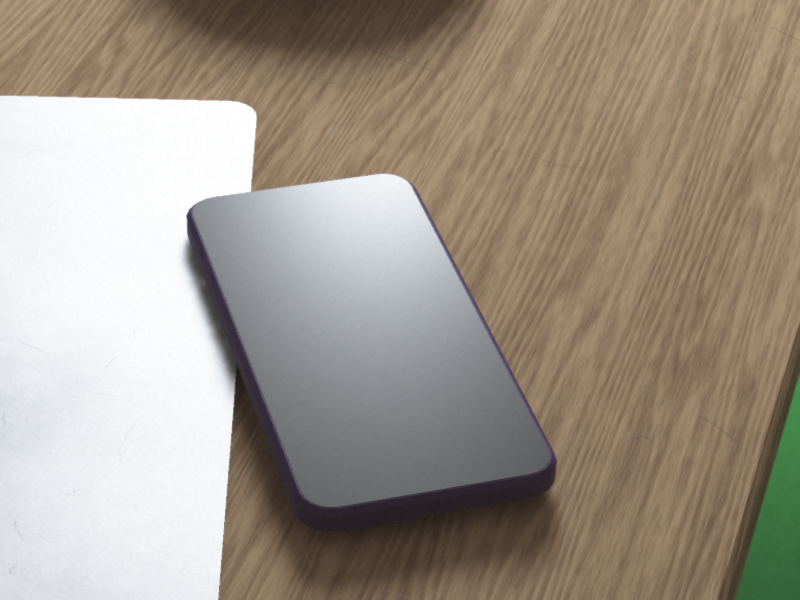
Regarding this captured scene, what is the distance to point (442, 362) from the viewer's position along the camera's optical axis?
692mm

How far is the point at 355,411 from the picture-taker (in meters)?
0.67

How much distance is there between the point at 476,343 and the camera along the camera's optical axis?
0.70 meters

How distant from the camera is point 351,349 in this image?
0.69m

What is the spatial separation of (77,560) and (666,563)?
154 millimetres

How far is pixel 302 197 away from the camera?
75.5cm

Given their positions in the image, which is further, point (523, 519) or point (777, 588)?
point (777, 588)

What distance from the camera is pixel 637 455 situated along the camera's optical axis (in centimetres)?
67.9

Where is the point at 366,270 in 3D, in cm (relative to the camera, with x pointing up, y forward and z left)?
(0.9, 72.6, 1.0)

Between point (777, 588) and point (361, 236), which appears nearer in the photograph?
point (361, 236)

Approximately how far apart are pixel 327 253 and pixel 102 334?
7.2cm

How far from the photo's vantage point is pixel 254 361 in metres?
0.69

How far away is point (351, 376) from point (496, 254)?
0.09 meters

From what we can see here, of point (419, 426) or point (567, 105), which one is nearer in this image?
point (419, 426)

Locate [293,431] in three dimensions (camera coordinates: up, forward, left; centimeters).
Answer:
(-3.6, 66.5, 2.9)

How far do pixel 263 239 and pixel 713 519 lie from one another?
0.17m

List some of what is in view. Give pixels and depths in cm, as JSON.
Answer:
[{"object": "phone", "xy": [365, 354], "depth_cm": 69.3}]

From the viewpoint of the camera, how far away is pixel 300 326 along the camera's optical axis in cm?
70.3
